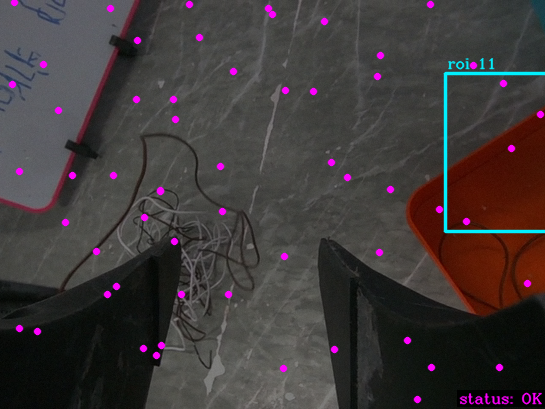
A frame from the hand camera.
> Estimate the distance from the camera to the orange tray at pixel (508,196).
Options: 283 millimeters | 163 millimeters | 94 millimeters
283 millimeters
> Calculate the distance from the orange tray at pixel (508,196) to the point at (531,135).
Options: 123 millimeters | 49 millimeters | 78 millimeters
49 millimeters
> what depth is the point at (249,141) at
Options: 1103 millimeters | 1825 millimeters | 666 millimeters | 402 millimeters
402 millimeters
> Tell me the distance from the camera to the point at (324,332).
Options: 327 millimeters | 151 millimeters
327 millimeters
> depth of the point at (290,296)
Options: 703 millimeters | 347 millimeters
347 millimeters
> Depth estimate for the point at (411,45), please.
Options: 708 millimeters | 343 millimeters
343 millimeters
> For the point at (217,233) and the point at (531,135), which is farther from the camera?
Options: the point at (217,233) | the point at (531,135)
the point at (217,233)
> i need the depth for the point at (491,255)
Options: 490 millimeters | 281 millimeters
281 millimeters
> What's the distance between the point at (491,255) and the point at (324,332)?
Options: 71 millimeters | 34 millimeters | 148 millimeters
148 millimeters
